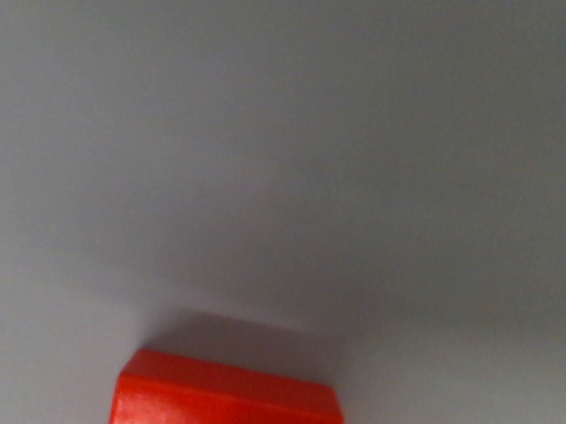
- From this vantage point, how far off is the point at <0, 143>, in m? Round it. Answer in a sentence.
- In this image, the depth of the point at <0, 143> is roughly 0.16 meters.
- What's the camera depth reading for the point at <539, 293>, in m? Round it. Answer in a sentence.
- The depth at the point at <539, 293> is 0.17 meters.
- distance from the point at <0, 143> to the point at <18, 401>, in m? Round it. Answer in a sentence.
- The estimated distance from the point at <18, 401> to the point at <0, 143> is 0.06 meters.
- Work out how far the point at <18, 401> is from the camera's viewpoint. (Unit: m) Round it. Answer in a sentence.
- The point at <18, 401> has a depth from the camera of 0.17 meters.
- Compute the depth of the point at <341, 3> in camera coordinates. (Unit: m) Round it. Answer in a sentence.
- The distance between the lens and the point at <341, 3> is 0.16 meters.
